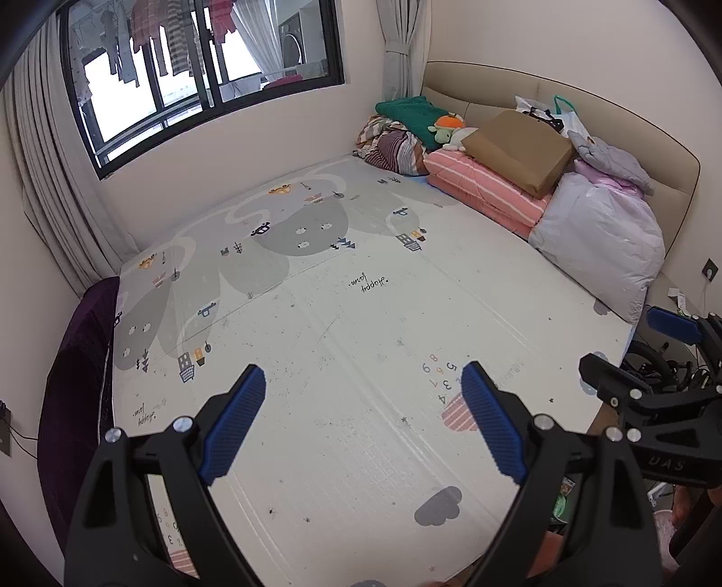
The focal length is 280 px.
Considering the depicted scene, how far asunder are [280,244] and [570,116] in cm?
132.0

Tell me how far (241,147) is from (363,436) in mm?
1454

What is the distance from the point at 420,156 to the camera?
4.031 ft

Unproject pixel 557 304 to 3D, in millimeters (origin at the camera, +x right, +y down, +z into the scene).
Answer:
(598, 34, 699)

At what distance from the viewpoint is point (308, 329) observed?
2.352 ft

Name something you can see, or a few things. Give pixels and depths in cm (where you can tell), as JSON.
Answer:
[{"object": "headboard", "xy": [632, 131]}, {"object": "play mat", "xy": [361, 316], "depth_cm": 73.7}]

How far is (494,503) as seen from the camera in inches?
15.23

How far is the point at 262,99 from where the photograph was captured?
118.2 centimetres

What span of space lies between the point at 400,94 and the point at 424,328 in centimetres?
148.6

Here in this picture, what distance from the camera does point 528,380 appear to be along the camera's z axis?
0.562m

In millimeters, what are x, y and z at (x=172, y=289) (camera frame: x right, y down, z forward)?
(-736, -14, 887)

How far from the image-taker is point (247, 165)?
1318 mm

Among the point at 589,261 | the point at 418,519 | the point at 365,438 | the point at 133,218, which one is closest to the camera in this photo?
the point at 418,519

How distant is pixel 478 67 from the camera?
3.442 feet

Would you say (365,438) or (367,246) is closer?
(365,438)

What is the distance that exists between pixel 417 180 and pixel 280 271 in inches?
32.06

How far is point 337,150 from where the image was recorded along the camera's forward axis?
153.6 cm

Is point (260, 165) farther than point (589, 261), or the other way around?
point (260, 165)
